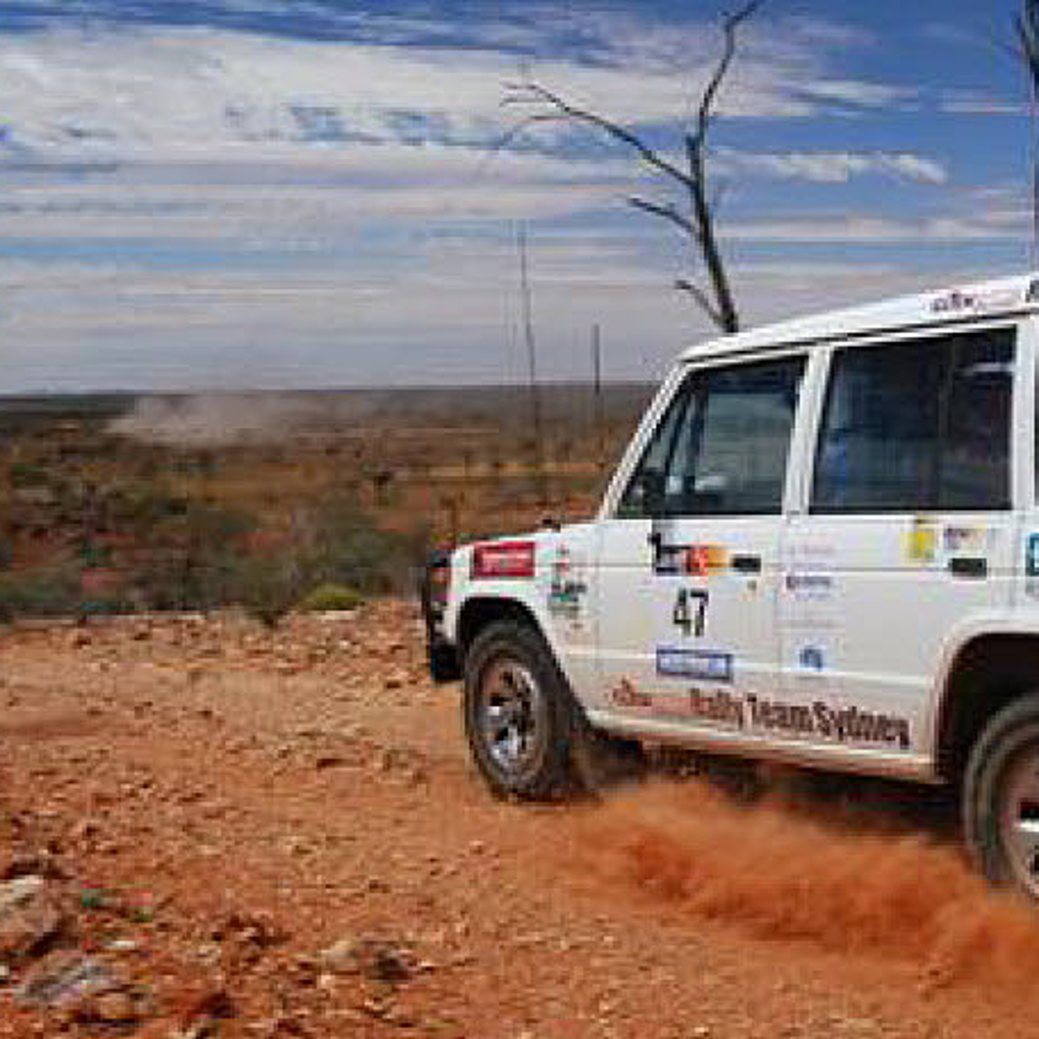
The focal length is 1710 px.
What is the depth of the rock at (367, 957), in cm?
507.0
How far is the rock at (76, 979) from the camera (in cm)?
475.0
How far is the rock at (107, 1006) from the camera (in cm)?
453.5
